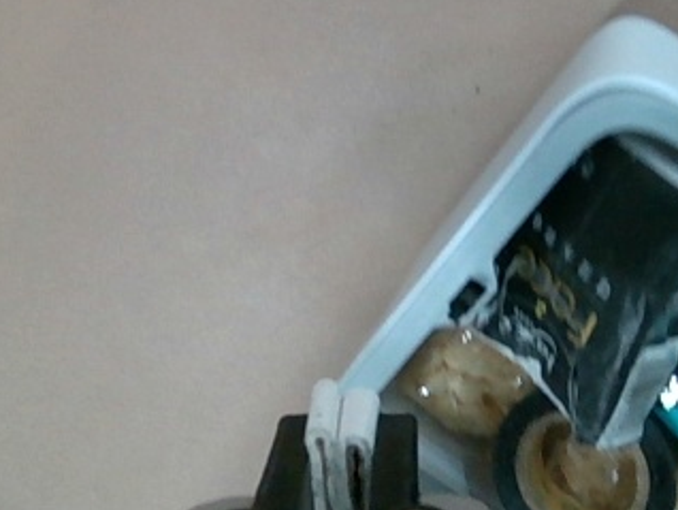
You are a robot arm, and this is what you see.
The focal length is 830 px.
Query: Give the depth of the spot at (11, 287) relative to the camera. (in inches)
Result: 17.4 in
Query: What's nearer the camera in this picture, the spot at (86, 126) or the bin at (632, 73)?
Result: The bin at (632, 73)
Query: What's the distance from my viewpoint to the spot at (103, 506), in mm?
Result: 495 mm
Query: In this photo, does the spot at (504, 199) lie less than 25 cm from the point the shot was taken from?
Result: Yes
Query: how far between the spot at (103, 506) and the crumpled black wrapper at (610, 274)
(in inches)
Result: 15.2 in
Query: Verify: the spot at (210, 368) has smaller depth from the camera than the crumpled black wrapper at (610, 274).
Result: No
